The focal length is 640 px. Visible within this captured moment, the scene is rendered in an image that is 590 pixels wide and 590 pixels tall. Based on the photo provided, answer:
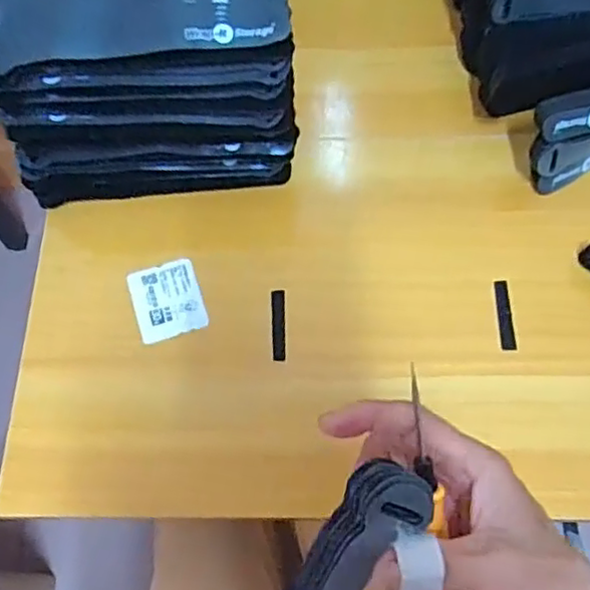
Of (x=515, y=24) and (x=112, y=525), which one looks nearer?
(x=515, y=24)

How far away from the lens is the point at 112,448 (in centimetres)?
42.1

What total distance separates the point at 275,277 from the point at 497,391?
17.8cm

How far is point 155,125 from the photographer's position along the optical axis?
0.46 m

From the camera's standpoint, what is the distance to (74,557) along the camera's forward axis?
85.5 centimetres

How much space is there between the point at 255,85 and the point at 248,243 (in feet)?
0.38

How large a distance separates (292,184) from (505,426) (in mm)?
242

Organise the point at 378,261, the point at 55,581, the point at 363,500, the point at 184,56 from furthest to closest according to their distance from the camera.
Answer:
1. the point at 55,581
2. the point at 378,261
3. the point at 184,56
4. the point at 363,500

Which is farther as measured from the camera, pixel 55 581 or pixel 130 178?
pixel 55 581

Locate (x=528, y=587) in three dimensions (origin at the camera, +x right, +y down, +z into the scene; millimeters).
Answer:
(91, 115, 252)

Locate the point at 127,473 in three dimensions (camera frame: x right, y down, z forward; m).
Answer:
(-0.110, 0.117, 0.416)

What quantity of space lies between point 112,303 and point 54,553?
0.54 m

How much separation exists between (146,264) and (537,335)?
29.1 cm

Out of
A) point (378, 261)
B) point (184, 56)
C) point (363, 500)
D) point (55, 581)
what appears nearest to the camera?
point (363, 500)

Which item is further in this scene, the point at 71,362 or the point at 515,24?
the point at 515,24

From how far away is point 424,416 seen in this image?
0.29 m

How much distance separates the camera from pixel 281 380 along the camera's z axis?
17.55 inches

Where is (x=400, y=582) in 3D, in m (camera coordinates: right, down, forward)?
(0.040, 0.108, 0.240)

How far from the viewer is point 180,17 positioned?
0.42 meters

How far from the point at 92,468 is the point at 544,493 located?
31.2 centimetres

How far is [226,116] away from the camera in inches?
17.74

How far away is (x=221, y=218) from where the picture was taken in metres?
0.50

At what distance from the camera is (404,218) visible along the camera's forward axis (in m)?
0.51
